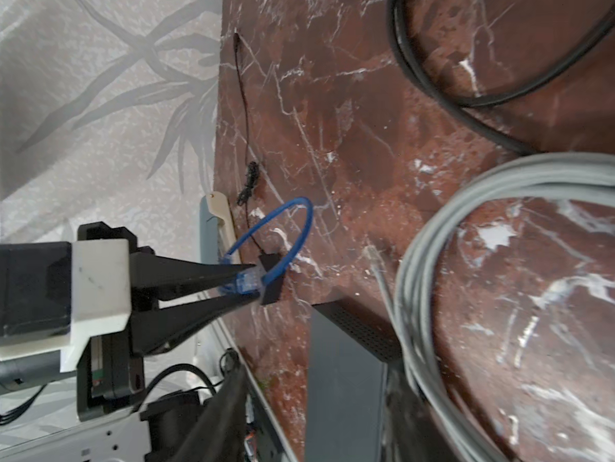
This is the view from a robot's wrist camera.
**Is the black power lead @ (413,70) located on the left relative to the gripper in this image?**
No

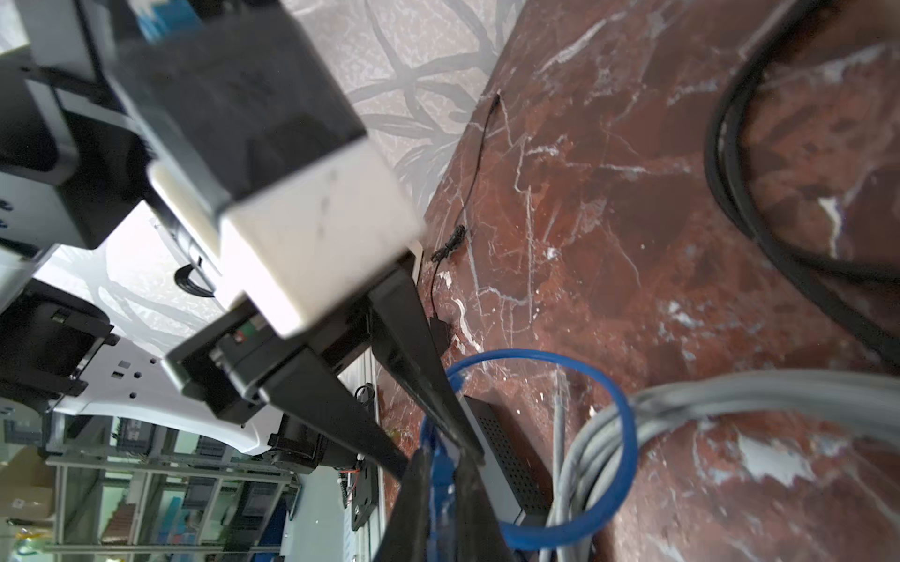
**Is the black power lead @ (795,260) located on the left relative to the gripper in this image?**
No

